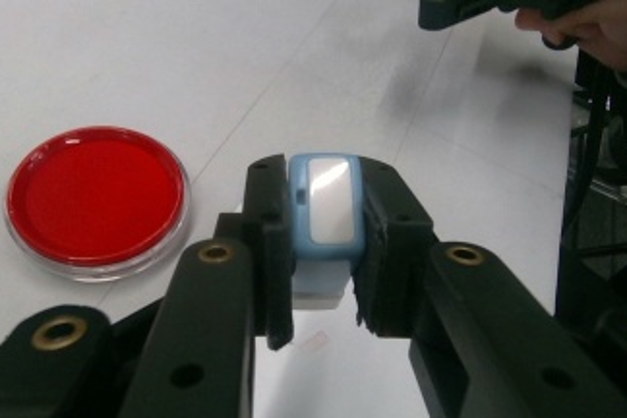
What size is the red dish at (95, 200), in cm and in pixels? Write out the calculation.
Real size ≈ 7.3 cm
Edge pixels: (8, 197), (182, 197)
Apparent size = 182 − 8 = 174 px
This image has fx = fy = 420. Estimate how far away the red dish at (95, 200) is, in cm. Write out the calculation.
Depth = focal length × real size / apparent size = 420 × 7.3 / 174 = 17.6 cm
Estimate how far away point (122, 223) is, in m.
0.186
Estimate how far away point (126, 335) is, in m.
0.072
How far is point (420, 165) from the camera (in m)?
0.257
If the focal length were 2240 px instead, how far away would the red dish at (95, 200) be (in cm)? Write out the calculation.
Depth = focal length × real size / apparent size = 2240 × 7.3 / 174 = 94.0 cm
